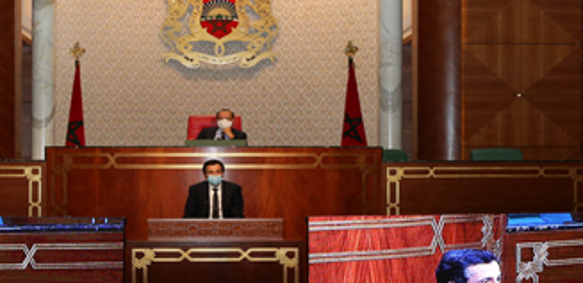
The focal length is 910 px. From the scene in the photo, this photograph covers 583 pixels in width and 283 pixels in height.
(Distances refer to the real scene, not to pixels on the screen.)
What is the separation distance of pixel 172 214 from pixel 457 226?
2.90 meters

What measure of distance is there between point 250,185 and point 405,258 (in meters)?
2.64

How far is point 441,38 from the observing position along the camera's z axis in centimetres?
907

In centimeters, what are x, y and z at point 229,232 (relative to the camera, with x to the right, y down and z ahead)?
(-33, 48, 481)

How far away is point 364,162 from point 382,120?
2208 mm

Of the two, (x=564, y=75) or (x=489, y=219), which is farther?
(x=564, y=75)

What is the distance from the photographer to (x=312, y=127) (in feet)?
37.8

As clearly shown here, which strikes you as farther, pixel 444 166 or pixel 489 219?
pixel 444 166

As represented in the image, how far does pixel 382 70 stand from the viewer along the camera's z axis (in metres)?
9.54

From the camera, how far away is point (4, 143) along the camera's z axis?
28.4ft

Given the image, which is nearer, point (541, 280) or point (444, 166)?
point (541, 280)

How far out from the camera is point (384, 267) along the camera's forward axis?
15.3 ft

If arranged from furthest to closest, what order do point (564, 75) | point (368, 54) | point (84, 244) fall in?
point (368, 54) → point (564, 75) → point (84, 244)

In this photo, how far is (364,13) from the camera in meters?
11.4

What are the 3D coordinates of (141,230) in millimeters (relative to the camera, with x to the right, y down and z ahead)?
(-1164, 692, 6983)

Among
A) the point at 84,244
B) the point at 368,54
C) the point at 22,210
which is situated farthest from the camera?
the point at 368,54

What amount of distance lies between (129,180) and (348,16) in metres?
5.16

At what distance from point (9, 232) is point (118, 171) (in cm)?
244

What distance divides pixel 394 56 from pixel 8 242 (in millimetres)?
5715

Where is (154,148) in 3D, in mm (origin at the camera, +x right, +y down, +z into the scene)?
(-1079, 55, 7087)

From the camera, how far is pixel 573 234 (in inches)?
199

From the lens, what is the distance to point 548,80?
345 inches

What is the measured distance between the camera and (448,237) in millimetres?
4743
